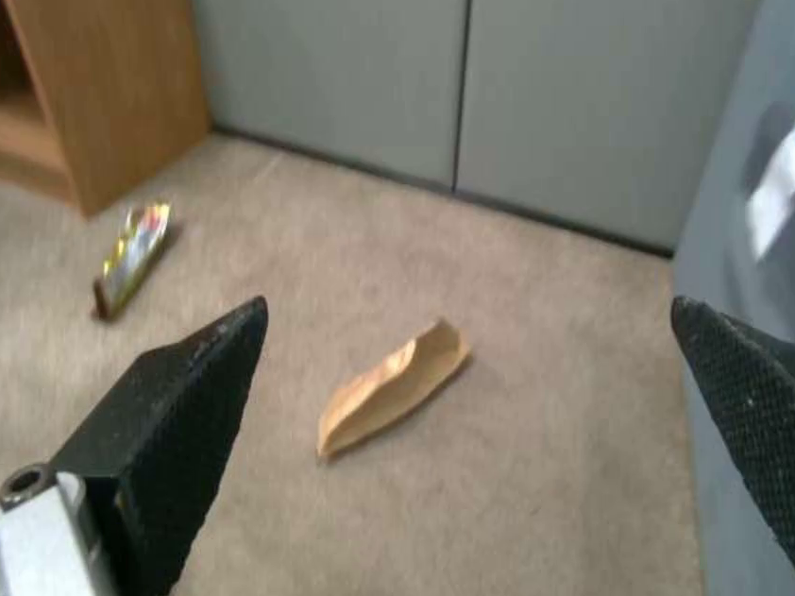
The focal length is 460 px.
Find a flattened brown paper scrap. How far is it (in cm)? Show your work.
Position in the image: (393, 385)
Edges: (317, 440), (464, 339)
Apparent size = sqrt((464 - 317)^2 + (440 - 339)^2) = 178 px
Physical size ≈ 22.3 cm
Depth = focal length * physical size / apparent size = 460 * 22.3 / 178 = 57.6 cm
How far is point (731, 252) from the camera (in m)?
0.450
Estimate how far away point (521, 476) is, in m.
0.514
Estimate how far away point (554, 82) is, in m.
0.756
